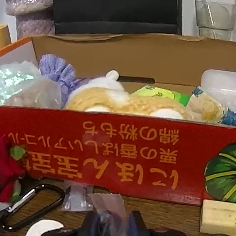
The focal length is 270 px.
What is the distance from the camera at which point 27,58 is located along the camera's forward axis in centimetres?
39.3

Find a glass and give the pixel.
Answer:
(214, 16)

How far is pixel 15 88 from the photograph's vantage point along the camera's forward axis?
7.51 inches

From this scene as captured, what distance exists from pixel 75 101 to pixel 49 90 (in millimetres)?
23

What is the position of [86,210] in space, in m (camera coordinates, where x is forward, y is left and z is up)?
(0.175, 0.021, -0.062)

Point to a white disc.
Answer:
[43,229]

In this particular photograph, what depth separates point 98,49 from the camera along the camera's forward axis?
0.384m

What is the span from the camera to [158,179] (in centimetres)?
17.7

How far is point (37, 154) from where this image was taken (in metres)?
0.196

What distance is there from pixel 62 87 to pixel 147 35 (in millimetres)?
151

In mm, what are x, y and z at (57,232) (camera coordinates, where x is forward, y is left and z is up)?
(91, 22, -41)

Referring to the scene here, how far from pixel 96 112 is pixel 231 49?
25.3 centimetres

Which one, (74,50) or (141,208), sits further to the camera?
(74,50)

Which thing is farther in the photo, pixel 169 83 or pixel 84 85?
pixel 169 83

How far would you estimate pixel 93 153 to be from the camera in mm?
180

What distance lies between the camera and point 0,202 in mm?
178

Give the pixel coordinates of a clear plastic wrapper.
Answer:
[110, 212]

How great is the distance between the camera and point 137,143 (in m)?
0.166

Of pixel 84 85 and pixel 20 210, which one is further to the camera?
pixel 84 85

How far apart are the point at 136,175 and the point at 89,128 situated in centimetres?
4.6

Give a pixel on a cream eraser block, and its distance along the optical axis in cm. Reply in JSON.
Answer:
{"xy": [223, 216], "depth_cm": 15.9}

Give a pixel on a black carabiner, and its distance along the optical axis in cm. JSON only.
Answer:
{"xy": [33, 205], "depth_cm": 19.0}
